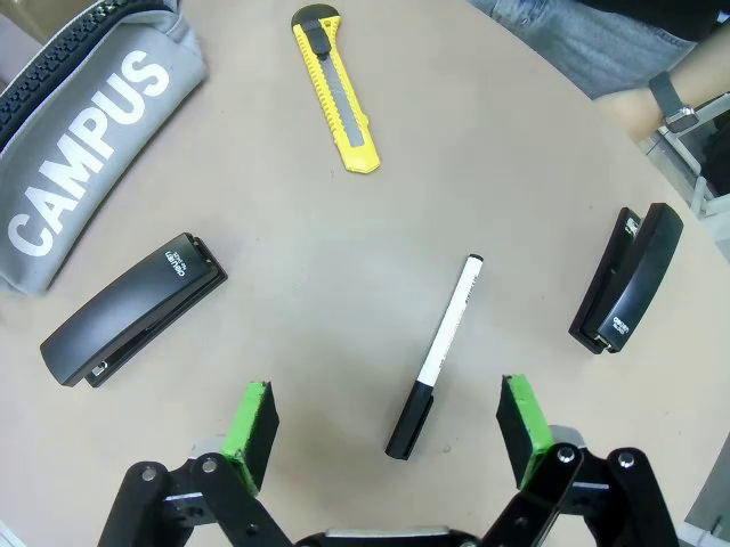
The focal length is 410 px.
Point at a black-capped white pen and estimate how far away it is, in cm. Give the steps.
Position in the image: (439, 353)
Opposite edges: (395, 458), (481, 256)
Span in pixels = sqrt((481 - 395)^2 + (458 - 256)^2) = 220 px
Physical span ≈ 14.1 cm
Distance from the camera = focal length * physical span / span in pixels = 410 * 14.1 / 220 = 26.3 cm
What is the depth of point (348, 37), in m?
0.276
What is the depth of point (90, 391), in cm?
22.5
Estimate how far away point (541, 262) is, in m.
0.271
